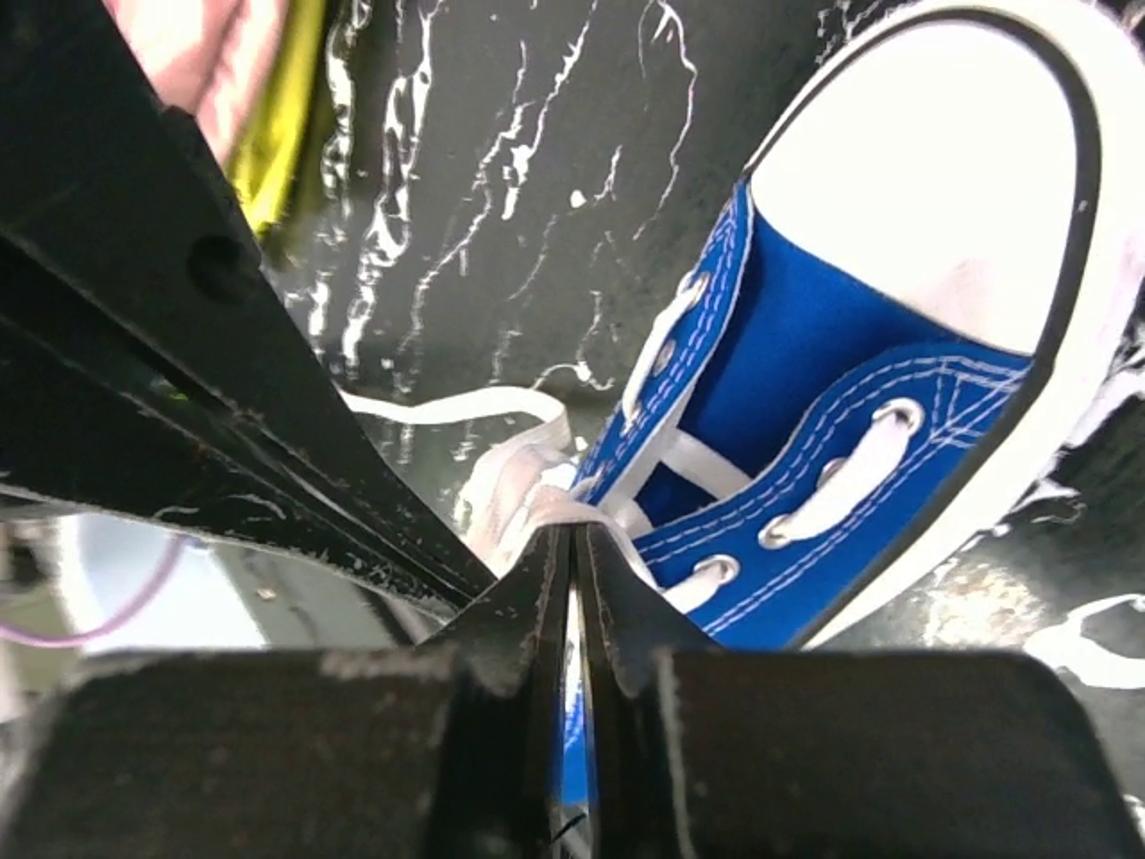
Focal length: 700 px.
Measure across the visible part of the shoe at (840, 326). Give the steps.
True size ≈ 8.6 cm
Edges: (719, 221), (1025, 487)
Size in the image = √((1025 − 719)² + (487 − 221)²) = 405 px
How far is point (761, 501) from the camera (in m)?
0.14
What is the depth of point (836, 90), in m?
0.14
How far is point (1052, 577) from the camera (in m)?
0.16
